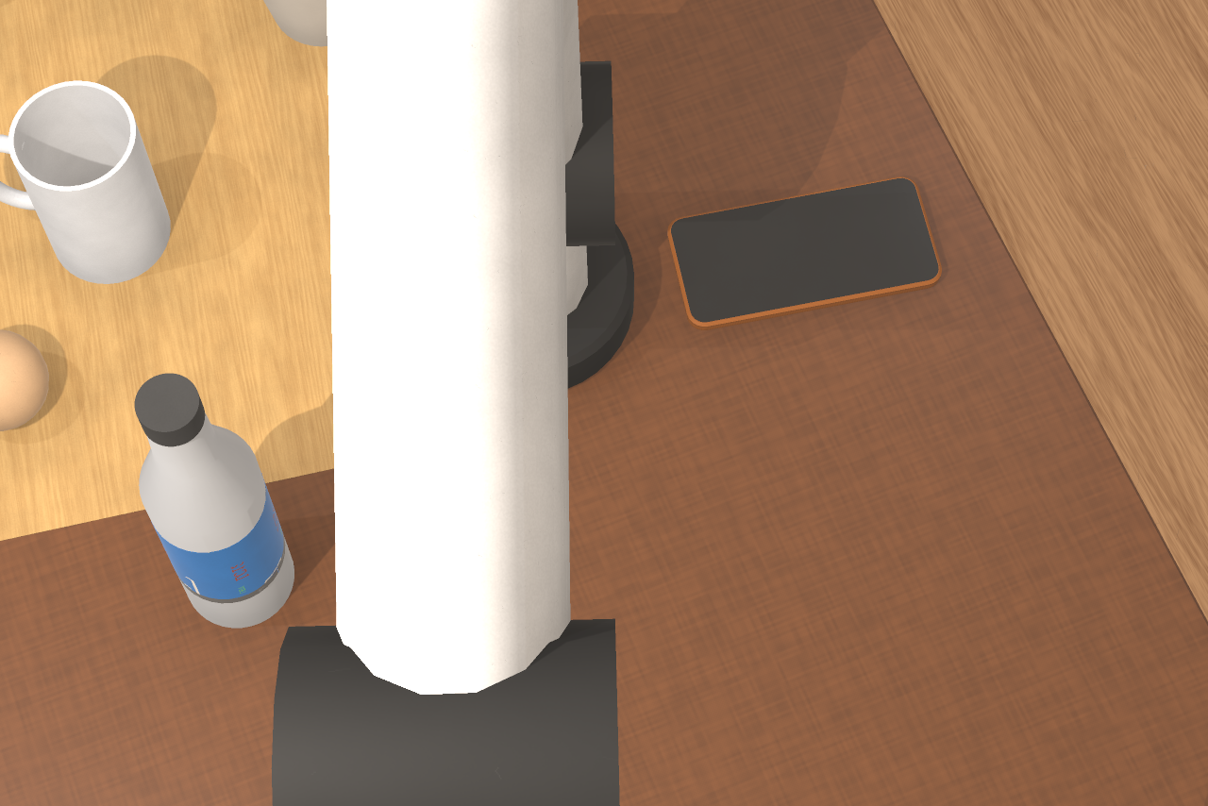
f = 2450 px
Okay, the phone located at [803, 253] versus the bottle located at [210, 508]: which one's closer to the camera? The bottle is the nearer one.
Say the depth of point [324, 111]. It's 1.46 m away.
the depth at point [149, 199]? 1.38 m or so.
